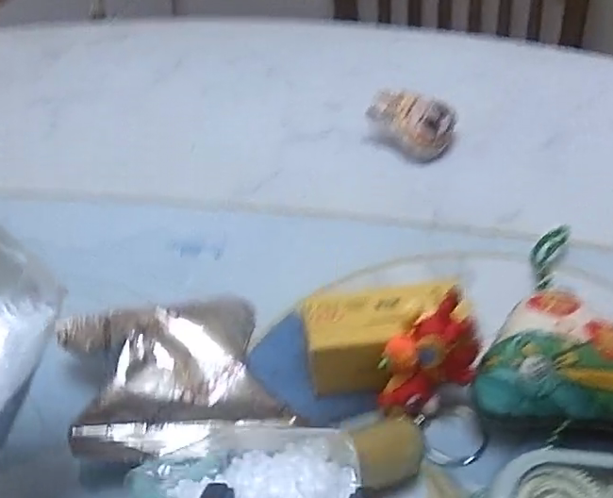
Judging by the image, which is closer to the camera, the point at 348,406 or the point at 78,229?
the point at 348,406

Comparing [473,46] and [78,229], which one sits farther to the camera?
[473,46]

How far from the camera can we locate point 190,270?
0.38 m

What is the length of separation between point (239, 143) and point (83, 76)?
0.678 feet

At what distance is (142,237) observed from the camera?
15.86 inches

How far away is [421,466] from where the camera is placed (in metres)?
0.27

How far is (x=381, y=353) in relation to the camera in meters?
0.29

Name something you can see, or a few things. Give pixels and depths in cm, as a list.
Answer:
- foil packet (170,374): 26.5 cm

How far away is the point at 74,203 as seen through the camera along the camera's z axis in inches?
17.18

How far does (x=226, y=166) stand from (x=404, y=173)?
0.376 ft

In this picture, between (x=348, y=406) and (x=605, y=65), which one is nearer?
(x=348, y=406)

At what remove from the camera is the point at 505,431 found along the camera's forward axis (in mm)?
283

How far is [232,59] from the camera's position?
0.60m

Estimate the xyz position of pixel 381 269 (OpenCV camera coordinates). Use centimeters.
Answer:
(4.0, 1.0, 37.2)

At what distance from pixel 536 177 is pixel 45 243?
12.23 inches

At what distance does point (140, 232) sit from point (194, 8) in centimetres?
107.2

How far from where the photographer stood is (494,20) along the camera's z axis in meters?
1.21

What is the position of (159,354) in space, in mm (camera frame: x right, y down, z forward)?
(-58, 41, 270)
